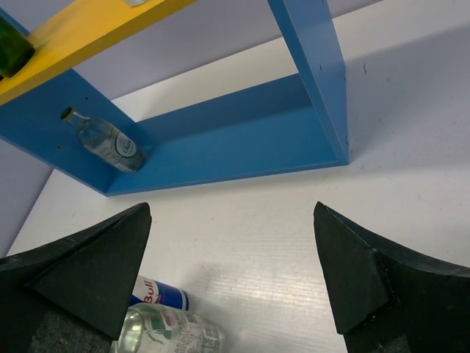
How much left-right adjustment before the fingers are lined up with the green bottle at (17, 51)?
Looks like 29.9 cm to the left.
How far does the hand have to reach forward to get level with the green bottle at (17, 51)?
About 29.2 cm, forward only.
